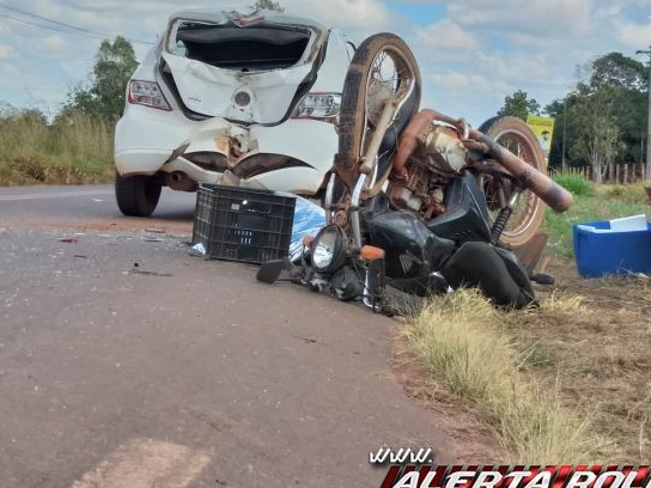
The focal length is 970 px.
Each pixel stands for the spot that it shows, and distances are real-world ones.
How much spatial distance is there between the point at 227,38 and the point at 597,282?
396cm

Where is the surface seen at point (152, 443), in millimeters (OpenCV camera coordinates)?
(-517, 596, 2909)

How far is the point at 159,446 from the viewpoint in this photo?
9.47 feet

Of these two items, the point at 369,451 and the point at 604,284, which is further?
the point at 604,284

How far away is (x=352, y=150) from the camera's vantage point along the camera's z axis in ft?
19.0

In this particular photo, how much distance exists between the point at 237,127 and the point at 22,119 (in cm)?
1354

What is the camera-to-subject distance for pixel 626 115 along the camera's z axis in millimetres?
74339

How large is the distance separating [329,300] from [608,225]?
3.90 metres

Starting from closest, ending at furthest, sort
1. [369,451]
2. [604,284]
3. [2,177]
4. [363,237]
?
[369,451] < [363,237] < [604,284] < [2,177]

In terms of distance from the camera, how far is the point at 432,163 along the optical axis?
6.37m

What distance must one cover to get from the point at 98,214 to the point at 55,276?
532cm

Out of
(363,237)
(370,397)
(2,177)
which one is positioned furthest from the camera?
(2,177)

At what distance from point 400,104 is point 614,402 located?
2.79 metres

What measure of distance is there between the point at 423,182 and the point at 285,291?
58.4 inches

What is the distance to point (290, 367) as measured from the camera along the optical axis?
381 cm

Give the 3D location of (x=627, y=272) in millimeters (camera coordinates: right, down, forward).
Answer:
(2514, 234, 8002)

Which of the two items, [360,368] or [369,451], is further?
[360,368]

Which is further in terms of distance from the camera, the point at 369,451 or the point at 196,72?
the point at 196,72

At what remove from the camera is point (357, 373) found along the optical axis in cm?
398

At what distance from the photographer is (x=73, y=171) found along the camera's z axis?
18.7 m

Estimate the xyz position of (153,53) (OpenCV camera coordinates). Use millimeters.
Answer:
(-1587, -1765, 8984)

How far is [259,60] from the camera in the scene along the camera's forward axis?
29.9ft

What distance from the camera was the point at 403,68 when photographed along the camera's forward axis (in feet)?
21.5
